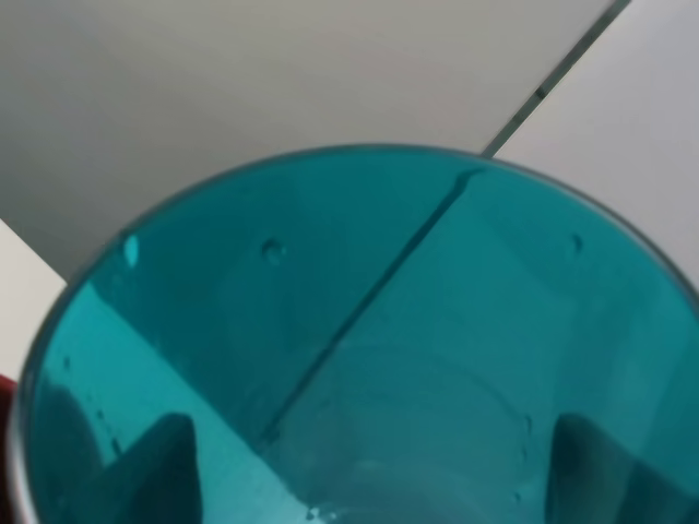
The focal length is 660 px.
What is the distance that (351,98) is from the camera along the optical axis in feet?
1.202

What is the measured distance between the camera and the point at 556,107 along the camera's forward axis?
340 mm

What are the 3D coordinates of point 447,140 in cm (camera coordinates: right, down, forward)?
(5.1, -6.7, 35.9)

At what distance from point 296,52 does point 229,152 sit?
0.075m

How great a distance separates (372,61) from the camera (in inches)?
13.97

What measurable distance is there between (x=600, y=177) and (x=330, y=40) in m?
0.159

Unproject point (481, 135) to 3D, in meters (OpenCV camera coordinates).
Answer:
(0.068, -0.068, 0.353)

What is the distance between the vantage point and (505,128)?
0.348 meters

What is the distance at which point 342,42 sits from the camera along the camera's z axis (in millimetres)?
357

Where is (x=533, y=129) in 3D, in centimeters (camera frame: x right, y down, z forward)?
(9.4, -7.0, 34.5)

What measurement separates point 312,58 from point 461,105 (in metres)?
0.086

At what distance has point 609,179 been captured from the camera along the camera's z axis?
34.5cm

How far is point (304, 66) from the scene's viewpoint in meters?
0.369

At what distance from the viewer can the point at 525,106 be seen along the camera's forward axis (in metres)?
0.343

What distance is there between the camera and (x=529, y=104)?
342mm
